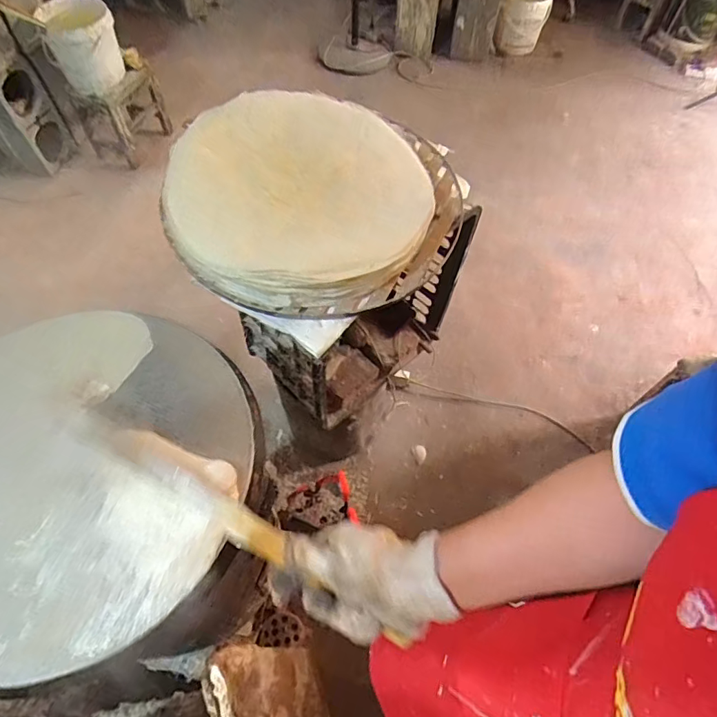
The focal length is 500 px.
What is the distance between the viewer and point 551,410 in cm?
154.5

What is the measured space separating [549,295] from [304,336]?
144.9 centimetres

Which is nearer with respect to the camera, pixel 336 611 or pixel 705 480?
pixel 705 480

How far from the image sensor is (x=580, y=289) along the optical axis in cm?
189.1

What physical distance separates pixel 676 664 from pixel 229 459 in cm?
40.9

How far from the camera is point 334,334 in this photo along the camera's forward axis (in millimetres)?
688

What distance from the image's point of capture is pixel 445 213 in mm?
820

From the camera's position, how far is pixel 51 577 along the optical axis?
452 mm

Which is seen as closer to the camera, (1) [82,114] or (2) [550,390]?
(2) [550,390]

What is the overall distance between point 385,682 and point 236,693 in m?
0.198

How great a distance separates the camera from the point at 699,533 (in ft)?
0.816

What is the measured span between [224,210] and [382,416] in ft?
3.101

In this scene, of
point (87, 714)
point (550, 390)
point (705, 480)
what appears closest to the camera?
point (705, 480)

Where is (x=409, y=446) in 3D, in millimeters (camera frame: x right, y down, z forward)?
(152, 264, 1487)

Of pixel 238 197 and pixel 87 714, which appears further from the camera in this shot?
pixel 87 714

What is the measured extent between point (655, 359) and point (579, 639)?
1.620 metres

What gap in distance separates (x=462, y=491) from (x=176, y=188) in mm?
1068

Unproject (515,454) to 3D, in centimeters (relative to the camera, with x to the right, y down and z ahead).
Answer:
(45.7, 28.1, 144.5)

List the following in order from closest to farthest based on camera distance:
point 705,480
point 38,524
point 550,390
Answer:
point 705,480, point 38,524, point 550,390

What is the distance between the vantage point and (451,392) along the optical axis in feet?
5.184

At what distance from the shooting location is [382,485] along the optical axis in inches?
54.32

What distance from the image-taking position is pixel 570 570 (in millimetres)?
357

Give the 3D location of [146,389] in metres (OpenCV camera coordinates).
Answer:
(-0.237, 0.035, 0.555)
